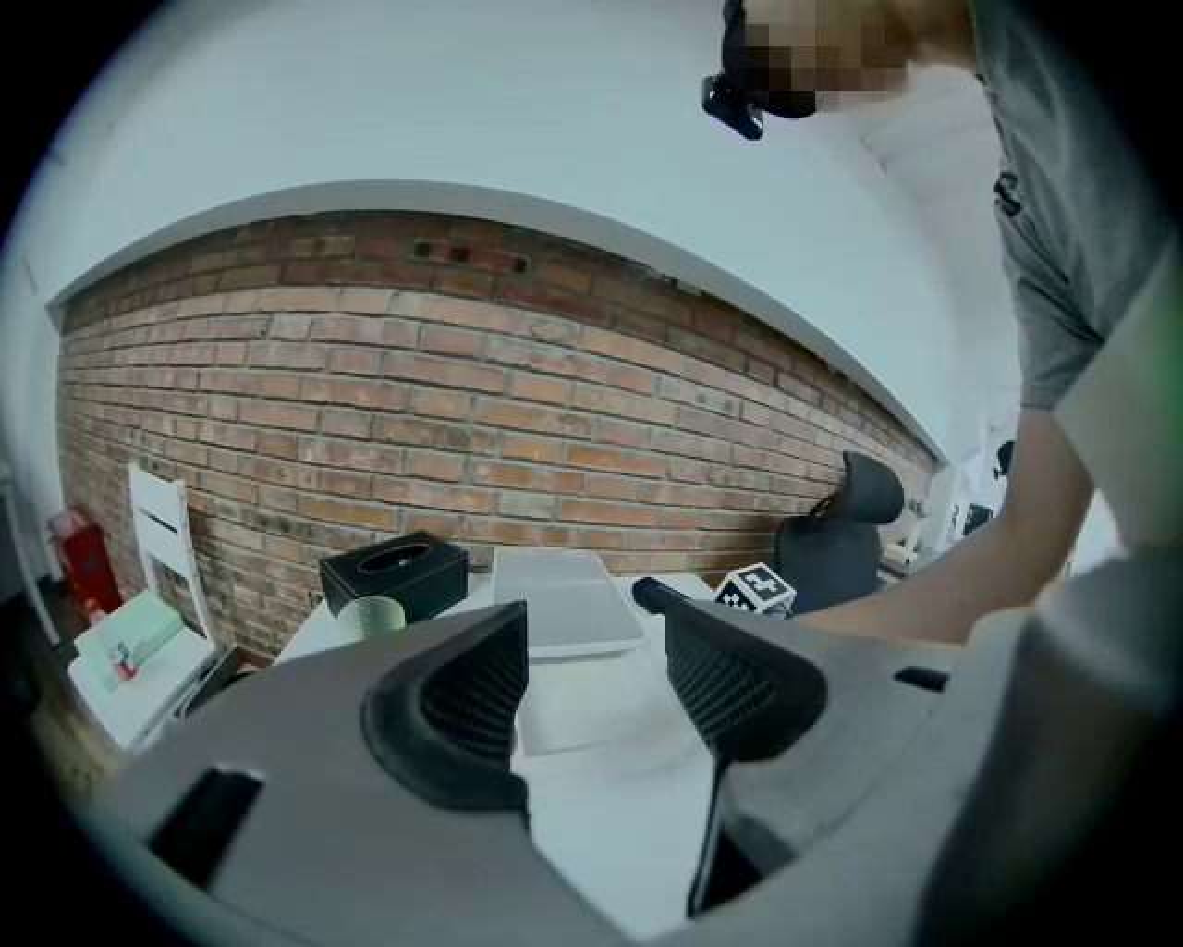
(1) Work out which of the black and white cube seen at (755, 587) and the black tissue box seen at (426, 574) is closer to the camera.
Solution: black and white cube
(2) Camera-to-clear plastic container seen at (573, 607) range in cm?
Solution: 37
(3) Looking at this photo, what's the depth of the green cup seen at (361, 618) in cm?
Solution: 24
